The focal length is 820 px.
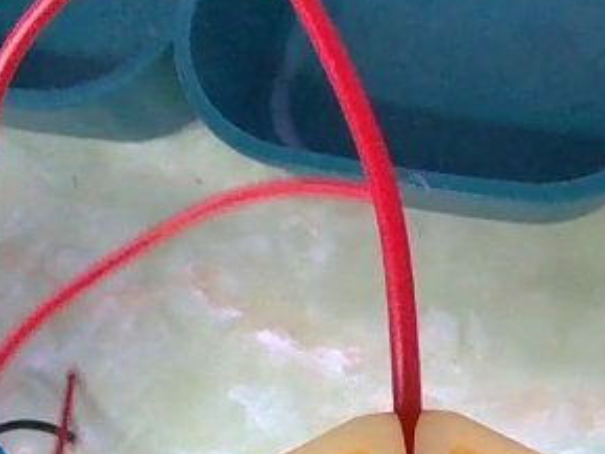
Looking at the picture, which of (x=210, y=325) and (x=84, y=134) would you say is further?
(x=84, y=134)

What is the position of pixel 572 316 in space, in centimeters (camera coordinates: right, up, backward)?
(9.0, -3.0, -26.8)

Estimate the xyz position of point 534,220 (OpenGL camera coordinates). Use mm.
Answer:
(77, 2, -264)

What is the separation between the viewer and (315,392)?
28.7 cm

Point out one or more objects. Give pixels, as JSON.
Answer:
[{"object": "red cable", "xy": [327, 36]}]

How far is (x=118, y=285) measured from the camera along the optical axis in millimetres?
322

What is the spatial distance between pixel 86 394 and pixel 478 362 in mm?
142

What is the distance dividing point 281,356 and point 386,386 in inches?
1.53

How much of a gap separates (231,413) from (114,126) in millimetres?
111

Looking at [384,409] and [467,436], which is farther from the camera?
[384,409]

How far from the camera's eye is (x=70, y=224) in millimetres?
335

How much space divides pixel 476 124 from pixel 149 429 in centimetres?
15.8

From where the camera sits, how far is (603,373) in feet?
0.853

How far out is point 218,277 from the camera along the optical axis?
1.018 ft

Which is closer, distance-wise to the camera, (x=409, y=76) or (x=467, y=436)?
(x=467, y=436)

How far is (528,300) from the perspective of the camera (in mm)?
274

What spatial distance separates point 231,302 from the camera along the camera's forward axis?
1.004ft

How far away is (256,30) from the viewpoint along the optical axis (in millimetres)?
299
